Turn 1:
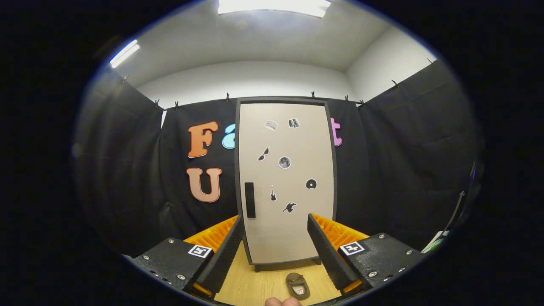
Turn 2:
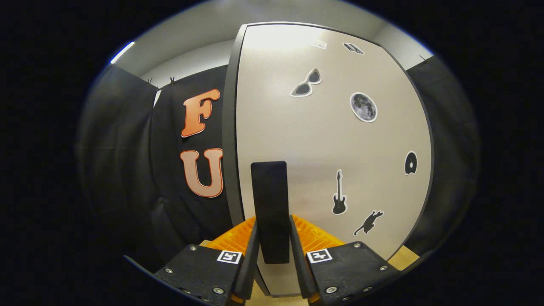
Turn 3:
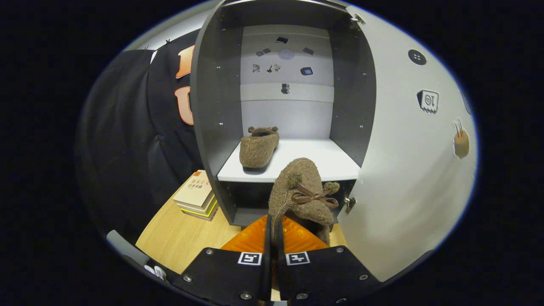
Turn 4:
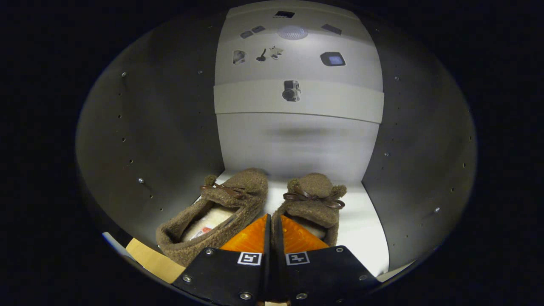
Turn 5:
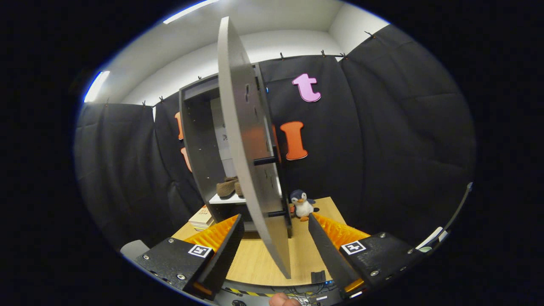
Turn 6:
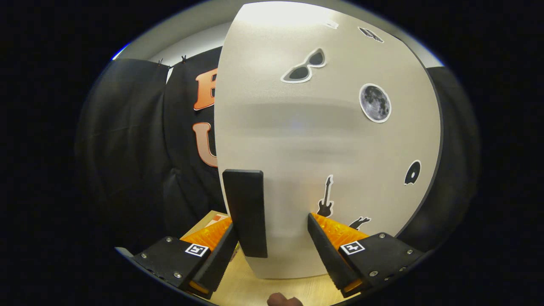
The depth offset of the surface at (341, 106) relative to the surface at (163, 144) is -0.558 m.
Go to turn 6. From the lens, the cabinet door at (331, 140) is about 0.122 m away.
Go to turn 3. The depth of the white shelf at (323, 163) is 0.328 m.
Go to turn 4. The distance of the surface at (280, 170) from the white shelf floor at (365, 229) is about 0.224 m.
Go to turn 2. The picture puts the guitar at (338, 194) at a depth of 0.154 m.
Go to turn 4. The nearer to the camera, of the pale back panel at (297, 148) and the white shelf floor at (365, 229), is the white shelf floor.
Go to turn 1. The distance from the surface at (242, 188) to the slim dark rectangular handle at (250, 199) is 0.053 m.
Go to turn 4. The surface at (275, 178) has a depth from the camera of 0.311 m.
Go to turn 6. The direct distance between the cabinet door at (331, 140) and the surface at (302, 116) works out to 0.037 m.
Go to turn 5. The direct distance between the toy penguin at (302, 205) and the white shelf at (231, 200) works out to 0.381 m.
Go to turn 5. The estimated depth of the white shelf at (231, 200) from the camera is 0.533 m.
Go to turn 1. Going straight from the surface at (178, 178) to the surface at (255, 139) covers 0.858 m.
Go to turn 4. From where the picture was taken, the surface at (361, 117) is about 0.212 m away.
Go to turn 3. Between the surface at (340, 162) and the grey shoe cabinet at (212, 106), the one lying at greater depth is the surface at (340, 162).
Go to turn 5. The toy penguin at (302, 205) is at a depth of 0.702 m.
